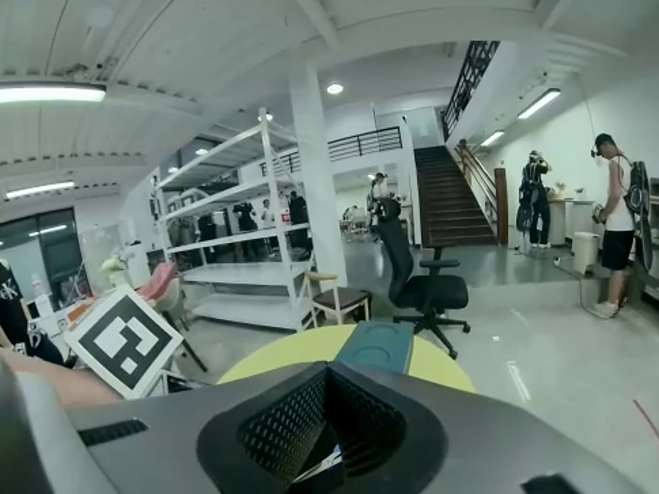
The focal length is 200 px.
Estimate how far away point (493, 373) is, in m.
1.00
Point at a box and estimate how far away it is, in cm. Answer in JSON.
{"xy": [378, 345], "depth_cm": 43.8}
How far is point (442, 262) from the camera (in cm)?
111.3
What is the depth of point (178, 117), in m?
1.78
